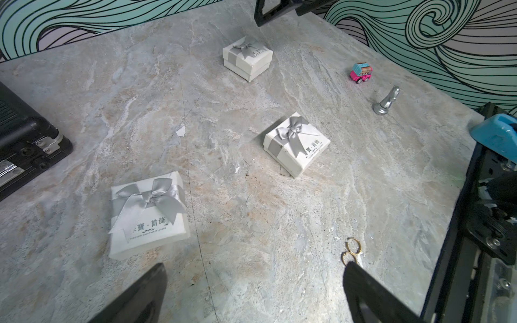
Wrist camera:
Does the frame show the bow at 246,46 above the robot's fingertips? Yes
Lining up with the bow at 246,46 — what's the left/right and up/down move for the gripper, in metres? Left: 0.017 metres / up: 0.122 metres
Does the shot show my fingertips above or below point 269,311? Above
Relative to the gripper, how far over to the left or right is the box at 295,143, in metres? Right: 0.060 metres
